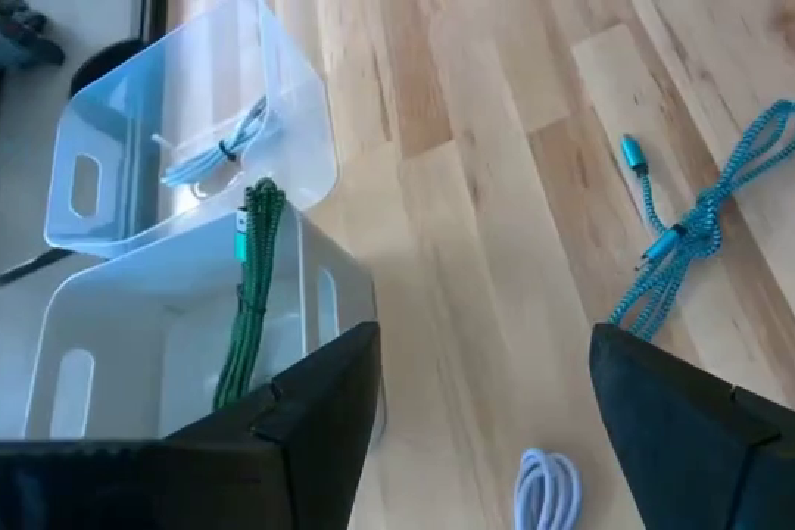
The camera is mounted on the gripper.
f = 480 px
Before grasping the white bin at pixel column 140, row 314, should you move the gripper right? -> No.
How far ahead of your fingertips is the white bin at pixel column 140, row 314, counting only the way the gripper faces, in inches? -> 8.0 in.
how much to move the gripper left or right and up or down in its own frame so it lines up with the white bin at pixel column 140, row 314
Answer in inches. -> Left 9.0 in, then down 3.4 in.
